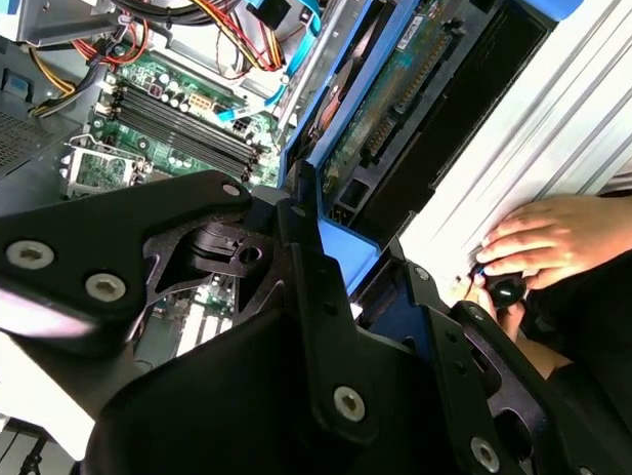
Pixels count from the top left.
Q1. Give the depth of the surface at column 591, row 247 relative to the camera. Give it in millimeters. No need to be exact.
A1. 437

Q2. Which one is deeper in the image, the surface at column 134, row 136 or the surface at column 99, row 275?
A2. surface at column 134, row 136

Q3. Next: depth of the surface at column 495, row 339 minus depth of the surface at column 243, row 360. Give it in millimeters. No need to be exact.
A3. 41

Q4. Find the distance between the surface at column 86, row 398 and the camera. Give it in millimeters. No need to be exact.
A4. 62

Q5. Estimate the camera's range to the surface at column 243, row 401. Give it in millimeters. No need to be exact.
A5. 66

Q6. Judging from the image, how far is the surface at column 591, row 247 from the surface at column 243, row 360 in millimeters? No need to be exact.
A6. 479

